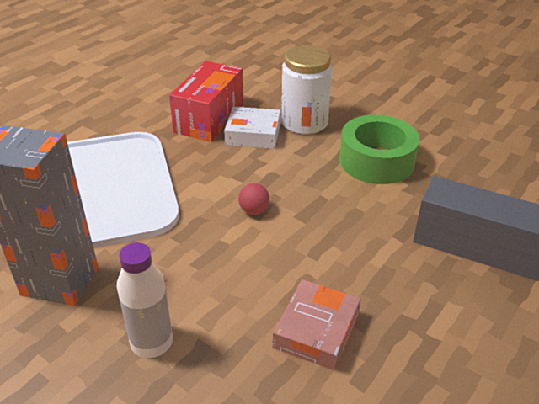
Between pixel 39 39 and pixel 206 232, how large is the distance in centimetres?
70.2

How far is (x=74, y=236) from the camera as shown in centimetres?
69.4

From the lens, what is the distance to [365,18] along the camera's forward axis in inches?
53.25

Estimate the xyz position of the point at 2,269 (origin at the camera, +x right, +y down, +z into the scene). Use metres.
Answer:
(-0.332, 0.084, 0.766)

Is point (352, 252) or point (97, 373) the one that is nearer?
point (97, 373)

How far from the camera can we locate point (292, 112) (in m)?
0.974

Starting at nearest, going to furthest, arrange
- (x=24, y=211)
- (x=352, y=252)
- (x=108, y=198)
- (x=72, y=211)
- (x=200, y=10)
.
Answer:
(x=24, y=211)
(x=72, y=211)
(x=352, y=252)
(x=108, y=198)
(x=200, y=10)

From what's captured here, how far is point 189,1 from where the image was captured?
1.421 meters

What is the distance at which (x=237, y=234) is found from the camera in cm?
81.7

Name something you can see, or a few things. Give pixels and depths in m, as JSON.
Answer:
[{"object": "ball", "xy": [253, 199], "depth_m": 0.819}, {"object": "box", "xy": [206, 100], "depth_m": 0.942}]

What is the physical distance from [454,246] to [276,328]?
26.7 cm

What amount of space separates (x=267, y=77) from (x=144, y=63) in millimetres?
243

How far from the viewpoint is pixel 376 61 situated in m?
1.197

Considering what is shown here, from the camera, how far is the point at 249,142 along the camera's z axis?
966mm

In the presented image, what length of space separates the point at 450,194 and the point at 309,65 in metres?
0.299

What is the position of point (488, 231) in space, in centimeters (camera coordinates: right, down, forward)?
(26.4, 3.5, 74.2)

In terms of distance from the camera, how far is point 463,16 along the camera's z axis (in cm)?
136.2

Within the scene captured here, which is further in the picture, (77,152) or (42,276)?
(77,152)
